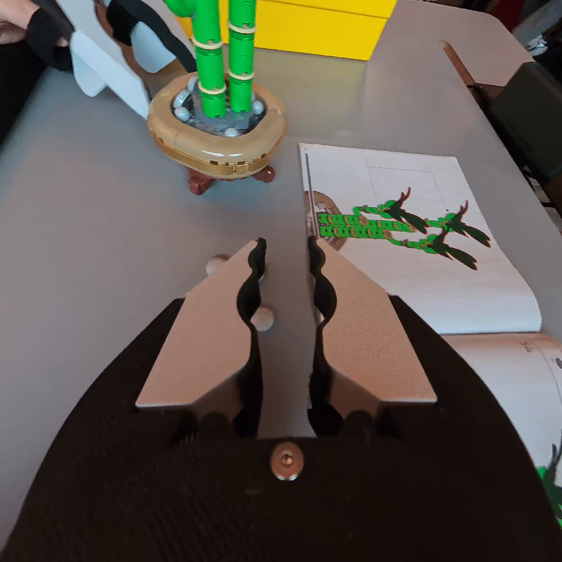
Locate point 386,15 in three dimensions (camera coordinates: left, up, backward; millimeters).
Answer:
(-128, 322, -315)

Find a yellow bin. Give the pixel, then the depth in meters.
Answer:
(319, 10), 0.307 meters

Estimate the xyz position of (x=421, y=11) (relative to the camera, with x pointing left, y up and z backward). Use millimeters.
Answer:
(-256, 493, -473)

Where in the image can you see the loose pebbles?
[263,318]

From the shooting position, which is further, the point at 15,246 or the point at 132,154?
the point at 132,154

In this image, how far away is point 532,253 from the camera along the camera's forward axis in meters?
0.25

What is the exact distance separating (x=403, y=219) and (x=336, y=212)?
0.06 metres

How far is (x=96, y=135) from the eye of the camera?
9.70 inches

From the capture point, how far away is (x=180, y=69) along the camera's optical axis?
0.984ft

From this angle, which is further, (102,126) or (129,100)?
(102,126)

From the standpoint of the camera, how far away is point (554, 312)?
0.22 meters

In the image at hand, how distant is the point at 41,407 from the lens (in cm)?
15.8

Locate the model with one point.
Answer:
(216, 144)

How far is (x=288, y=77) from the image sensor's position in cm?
32.4

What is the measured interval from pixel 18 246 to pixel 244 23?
7.90 inches

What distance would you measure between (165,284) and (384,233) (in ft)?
0.59

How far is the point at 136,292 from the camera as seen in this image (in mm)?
191

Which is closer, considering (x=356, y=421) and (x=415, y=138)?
(x=356, y=421)

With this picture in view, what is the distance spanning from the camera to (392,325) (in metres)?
0.08

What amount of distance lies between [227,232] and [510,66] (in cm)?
55.5
